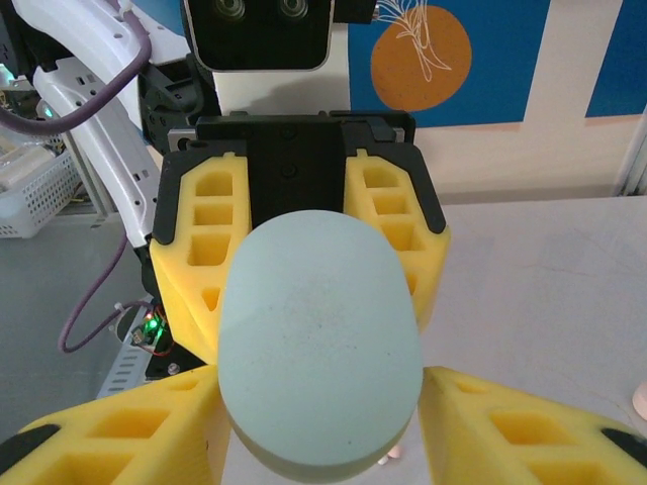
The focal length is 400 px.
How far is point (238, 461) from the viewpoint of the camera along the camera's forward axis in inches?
15.01

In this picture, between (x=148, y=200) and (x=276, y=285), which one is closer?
(x=276, y=285)

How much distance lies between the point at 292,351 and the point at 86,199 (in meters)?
0.896

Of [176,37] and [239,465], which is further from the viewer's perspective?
[239,465]

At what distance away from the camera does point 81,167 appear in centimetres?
72.9

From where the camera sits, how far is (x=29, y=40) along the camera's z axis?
353 millimetres

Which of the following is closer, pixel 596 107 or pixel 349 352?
pixel 349 352

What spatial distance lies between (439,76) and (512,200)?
0.303 metres

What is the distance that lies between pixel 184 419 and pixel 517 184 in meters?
0.830

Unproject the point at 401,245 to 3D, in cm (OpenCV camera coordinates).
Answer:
(2.4, 0.1, 11.9)

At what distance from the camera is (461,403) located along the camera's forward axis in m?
0.071

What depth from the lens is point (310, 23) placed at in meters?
0.134

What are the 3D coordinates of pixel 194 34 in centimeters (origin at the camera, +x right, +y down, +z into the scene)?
(-4.2, -6.9, 13.1)

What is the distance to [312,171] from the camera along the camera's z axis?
156mm

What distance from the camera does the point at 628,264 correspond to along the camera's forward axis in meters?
0.571

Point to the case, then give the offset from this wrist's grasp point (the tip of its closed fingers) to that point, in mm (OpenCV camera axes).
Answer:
(318, 354), offset (-2, -12, -17)

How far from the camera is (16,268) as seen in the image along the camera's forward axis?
2.152 feet
